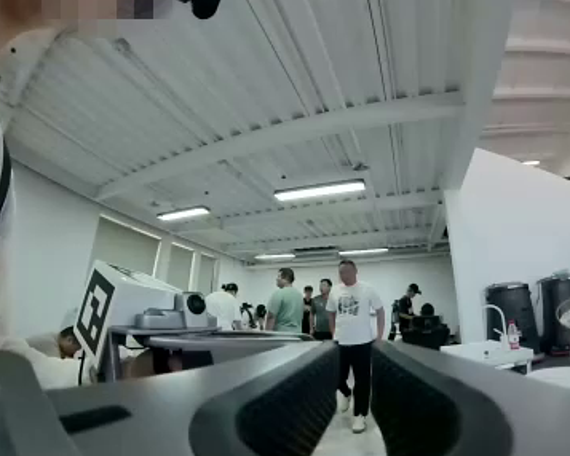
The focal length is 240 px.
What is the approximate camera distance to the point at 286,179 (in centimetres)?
336.1

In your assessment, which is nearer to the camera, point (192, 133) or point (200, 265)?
point (192, 133)

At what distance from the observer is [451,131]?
195.2 centimetres

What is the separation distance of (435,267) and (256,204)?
165.33 inches

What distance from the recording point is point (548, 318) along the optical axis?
1777mm

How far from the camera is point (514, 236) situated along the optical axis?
244.3cm

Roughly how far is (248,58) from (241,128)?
84.8 centimetres

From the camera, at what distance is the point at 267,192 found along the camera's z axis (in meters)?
3.774

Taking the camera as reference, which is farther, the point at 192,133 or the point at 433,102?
the point at 192,133

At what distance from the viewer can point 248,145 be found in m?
2.453

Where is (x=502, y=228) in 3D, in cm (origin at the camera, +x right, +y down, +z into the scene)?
(306.0, 3.1, 253.8)

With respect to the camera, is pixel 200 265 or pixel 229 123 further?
pixel 200 265

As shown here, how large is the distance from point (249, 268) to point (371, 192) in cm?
389.8

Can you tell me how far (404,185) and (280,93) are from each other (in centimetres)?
222.6

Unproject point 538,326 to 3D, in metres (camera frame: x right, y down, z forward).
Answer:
(3.285, 1.415, 1.953)

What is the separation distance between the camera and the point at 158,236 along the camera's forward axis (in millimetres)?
5205

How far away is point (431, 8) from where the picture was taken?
1.023 meters

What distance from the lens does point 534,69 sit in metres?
3.010

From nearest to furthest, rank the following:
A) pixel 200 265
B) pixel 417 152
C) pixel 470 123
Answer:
pixel 470 123
pixel 417 152
pixel 200 265

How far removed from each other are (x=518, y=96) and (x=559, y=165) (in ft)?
12.134

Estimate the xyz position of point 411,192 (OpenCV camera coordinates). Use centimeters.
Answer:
(191.1, -56.0, 331.1)

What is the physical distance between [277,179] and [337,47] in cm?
205.8

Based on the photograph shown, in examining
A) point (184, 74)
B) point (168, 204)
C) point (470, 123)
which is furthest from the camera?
point (168, 204)
